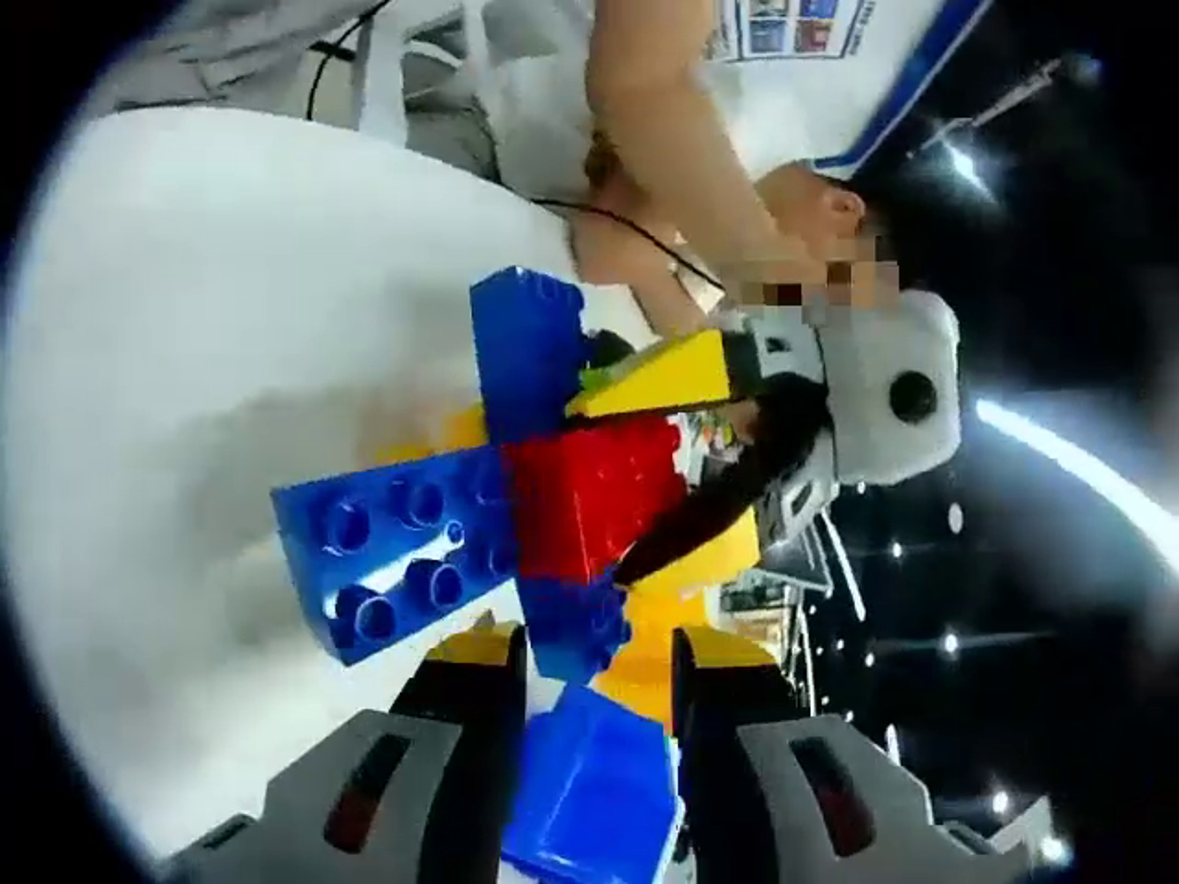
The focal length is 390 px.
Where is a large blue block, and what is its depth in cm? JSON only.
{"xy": [579, 627], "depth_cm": 10.0}
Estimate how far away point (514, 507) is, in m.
0.086
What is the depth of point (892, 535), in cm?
313.9
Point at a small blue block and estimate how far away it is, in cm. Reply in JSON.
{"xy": [345, 525], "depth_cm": 5.2}
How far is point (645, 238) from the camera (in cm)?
32.8
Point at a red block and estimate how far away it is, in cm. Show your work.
Pixel: (592, 488)
Opposite edges: (589, 429), (608, 566)
Span in the image = √((608 − 589)² + (566 − 429)²) = 138 px
Actual span ≈ 3.2 cm
Depth = focal length × actual span / span in the image = 390 × 3.2 / 138 = 9.0 cm
